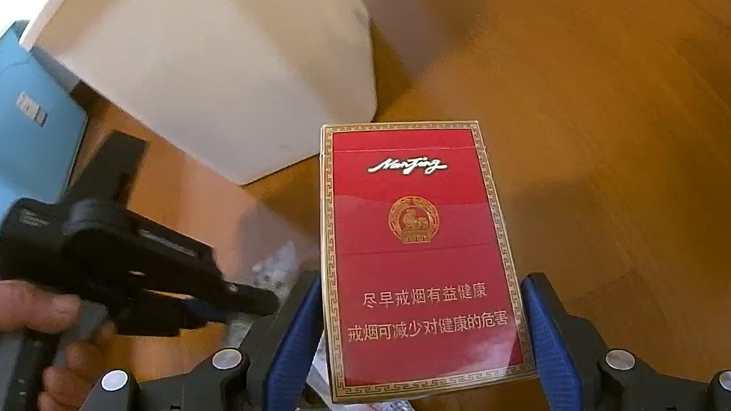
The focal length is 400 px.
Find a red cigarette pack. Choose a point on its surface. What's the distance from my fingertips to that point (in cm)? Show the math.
Where the fingertips would meet: at (425, 290), depth ≈ 12.9 cm
Red cigarette pack: at (421, 255), depth ≈ 11.3 cm
Ahead = object depth - fingertip depth = 11.3 - 12.9 = -1.6 cm
Right of the fingertips ≈ -0.1 cm
Down from the fingertips ≈ -1.5 cm
Total distance = sqrt(ahead^2 + right^2 + down^2) = sqrt((-1.6)^2 + (-0.1)^2 + (-1.5)^2) = 2.2 cm
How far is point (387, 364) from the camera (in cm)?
9.8
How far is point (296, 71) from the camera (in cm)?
26.0
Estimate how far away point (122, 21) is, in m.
0.180
